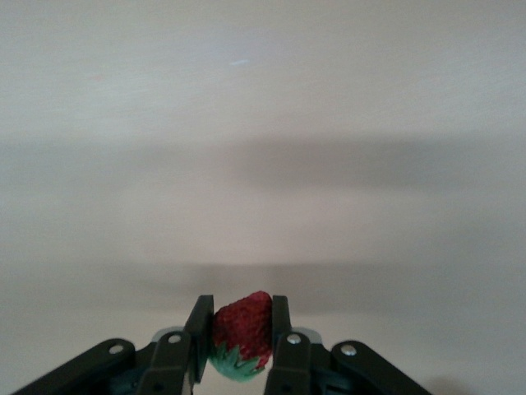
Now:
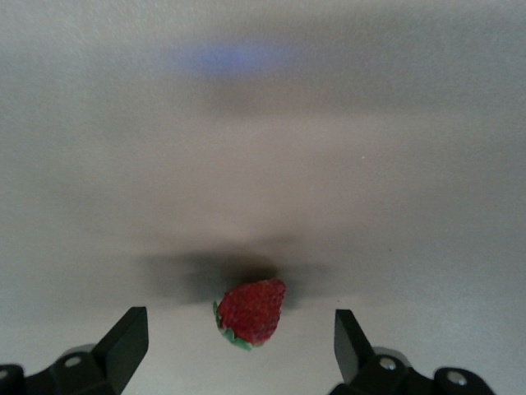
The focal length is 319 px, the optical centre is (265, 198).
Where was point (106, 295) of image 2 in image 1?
out of view
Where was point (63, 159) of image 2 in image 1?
[389, 320]
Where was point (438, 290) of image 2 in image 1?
out of view
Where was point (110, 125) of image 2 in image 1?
[429, 303]
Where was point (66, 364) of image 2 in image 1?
on the gripper
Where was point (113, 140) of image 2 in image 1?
[427, 311]
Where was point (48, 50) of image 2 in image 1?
[411, 263]
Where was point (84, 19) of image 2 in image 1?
[439, 251]
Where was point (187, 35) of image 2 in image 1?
[493, 262]
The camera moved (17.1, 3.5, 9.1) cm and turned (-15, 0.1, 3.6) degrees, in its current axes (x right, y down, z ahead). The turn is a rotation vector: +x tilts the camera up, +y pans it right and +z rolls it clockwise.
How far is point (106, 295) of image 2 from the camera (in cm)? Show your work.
Match in image 1: out of view, so can't triangulate
Estimated depth ≈ 17.1 cm
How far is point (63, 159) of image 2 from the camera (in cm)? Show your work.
Match in image 1: (389, 320)
Lens distortion: small
Corrected for the turn = (389, 320) rotated by (15, -0.1, -3.6) degrees = (386, 224)
Parallax in x = 386 - 63 = 323 px
Pixels from centre = 386 - 265 = 121 px
Depth = (focal length * move right - pixels from centre * move ahead) / parallax = (319 * 17.1 - 121 * 9.1) / 323 = (5454.9 - 1101.1) / 323 = 4353.8 / 323 = 13.5 cm
